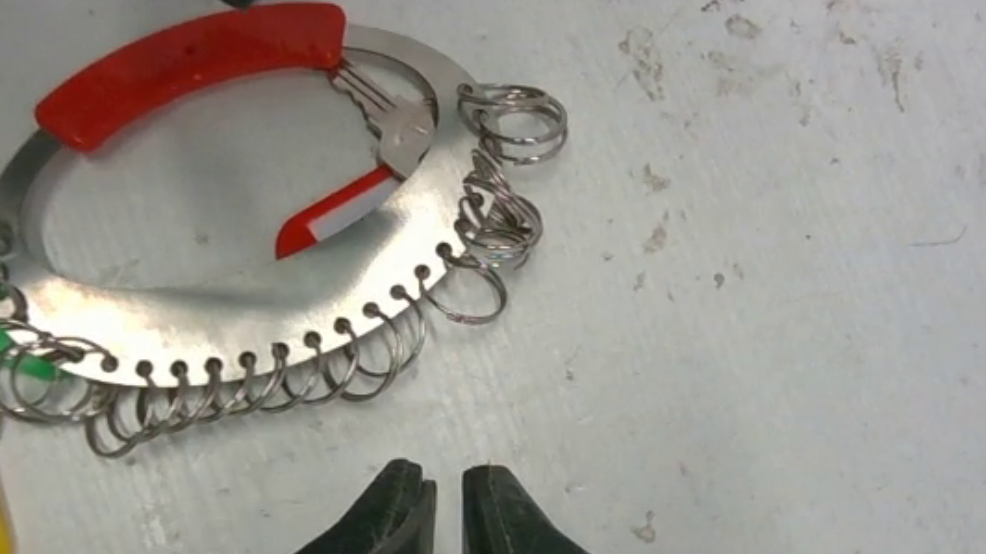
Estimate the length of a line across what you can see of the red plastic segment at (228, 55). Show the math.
Actual size ~ 8.2 cm
Endpoints: (37, 120), (344, 17)
Apparent size = sqrt((344 - 37)**2 + (120 - 17)**2) = 324 px
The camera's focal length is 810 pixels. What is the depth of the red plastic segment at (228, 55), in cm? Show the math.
Distance from the camera = focal length * actual size / apparent size = 810 * 8.2 / 324 = 20.5 cm
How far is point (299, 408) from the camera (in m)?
0.203
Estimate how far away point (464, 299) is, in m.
0.211
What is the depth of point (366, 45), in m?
0.217
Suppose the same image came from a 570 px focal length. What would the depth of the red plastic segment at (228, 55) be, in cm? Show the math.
Distance from the camera = focal length * actual size / apparent size = 570 * 8.2 / 324 = 14.4 cm
